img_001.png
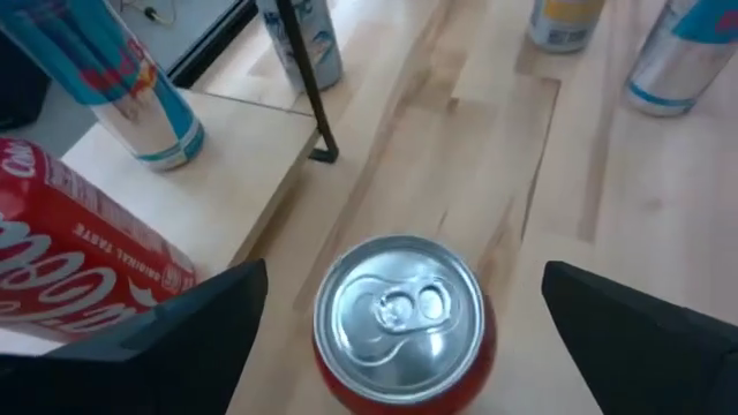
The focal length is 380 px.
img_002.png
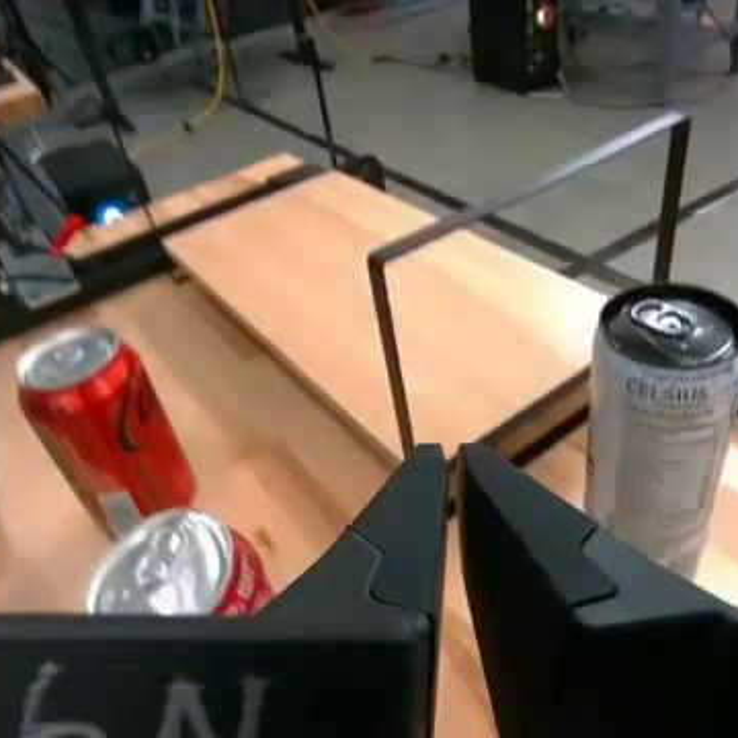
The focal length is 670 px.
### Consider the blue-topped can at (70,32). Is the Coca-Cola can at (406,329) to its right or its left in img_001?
right

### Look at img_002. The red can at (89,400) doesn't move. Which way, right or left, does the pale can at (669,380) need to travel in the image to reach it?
left

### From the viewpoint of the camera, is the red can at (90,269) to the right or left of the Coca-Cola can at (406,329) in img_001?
left

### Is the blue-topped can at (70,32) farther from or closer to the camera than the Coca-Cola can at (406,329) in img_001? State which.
farther

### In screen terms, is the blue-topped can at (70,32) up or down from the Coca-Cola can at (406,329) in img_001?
up

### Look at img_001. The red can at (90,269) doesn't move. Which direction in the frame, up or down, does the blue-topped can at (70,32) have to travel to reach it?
down

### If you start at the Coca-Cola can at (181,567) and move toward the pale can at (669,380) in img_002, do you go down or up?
up

